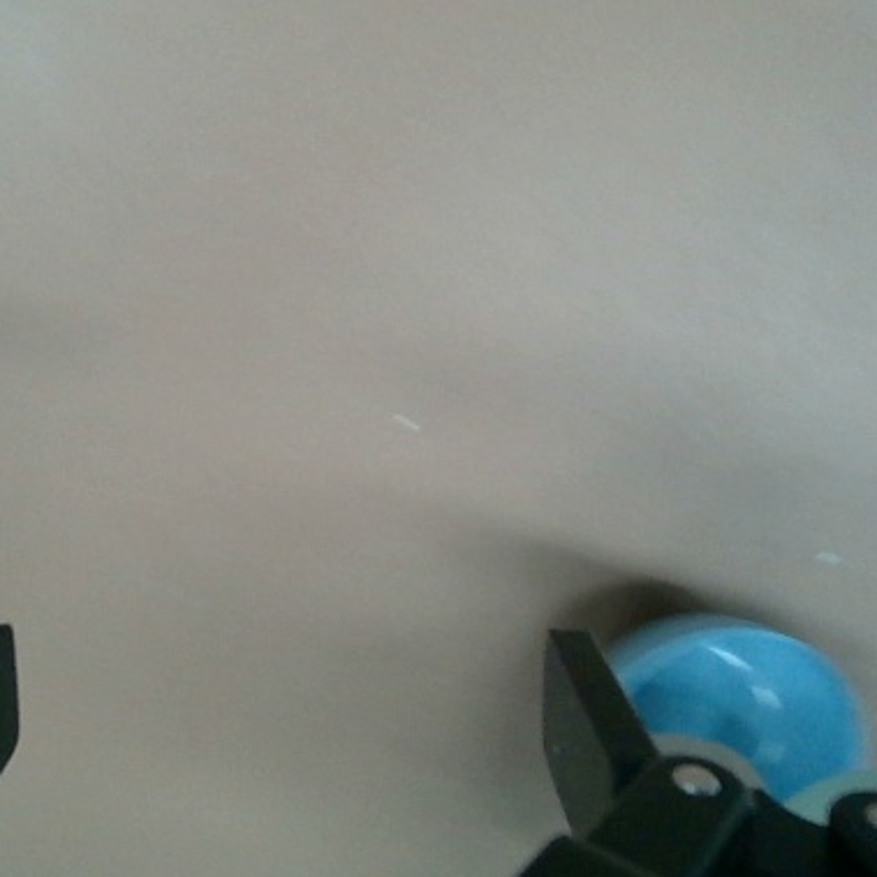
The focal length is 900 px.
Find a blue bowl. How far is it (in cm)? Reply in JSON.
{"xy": [741, 706], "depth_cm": 45.0}
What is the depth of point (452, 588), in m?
0.445
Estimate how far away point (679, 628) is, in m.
0.432
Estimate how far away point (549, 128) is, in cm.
41.6
